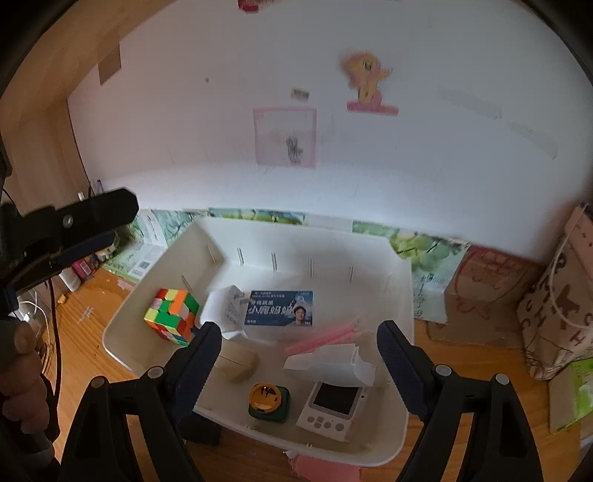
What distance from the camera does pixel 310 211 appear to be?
284 mm

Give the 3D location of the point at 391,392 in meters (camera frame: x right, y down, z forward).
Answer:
(0.087, 0.124, 0.180)

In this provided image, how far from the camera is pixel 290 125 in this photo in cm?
21.7

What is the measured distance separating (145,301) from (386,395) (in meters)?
0.31

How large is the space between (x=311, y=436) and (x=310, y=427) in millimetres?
24

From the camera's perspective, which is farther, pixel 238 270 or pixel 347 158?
pixel 238 270

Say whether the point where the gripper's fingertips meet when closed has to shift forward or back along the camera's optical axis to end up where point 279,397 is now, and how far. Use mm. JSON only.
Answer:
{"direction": "forward", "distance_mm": 55}

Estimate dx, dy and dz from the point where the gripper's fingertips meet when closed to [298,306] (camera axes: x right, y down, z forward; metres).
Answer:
(-0.004, 0.017, 0.141)

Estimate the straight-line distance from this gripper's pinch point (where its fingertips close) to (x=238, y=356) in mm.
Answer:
145

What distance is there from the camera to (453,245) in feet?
0.80

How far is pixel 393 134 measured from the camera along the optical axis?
0.624 ft

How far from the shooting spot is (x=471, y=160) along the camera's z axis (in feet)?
0.57

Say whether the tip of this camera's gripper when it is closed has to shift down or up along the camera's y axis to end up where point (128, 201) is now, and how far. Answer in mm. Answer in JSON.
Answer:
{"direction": "up", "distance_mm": 65}

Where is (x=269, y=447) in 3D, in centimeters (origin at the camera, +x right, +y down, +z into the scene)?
(-3.2, 19.3, 17.9)

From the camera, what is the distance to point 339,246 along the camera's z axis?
11.75 inches

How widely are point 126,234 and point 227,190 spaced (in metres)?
0.39

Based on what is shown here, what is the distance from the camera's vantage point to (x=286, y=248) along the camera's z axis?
1.075 feet

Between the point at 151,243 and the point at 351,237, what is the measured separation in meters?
0.44

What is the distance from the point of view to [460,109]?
0.14 meters

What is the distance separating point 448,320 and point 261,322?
0.26 m

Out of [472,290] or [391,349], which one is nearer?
[391,349]

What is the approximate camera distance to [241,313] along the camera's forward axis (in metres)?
0.27

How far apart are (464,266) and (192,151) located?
41.2 centimetres

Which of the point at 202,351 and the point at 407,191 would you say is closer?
the point at 202,351

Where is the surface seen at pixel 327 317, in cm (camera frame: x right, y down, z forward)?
(3.5, 7.3, 29.8)

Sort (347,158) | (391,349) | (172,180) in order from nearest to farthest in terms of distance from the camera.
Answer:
(391,349)
(347,158)
(172,180)

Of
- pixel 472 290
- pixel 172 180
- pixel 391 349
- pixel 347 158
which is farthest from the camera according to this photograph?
pixel 172 180
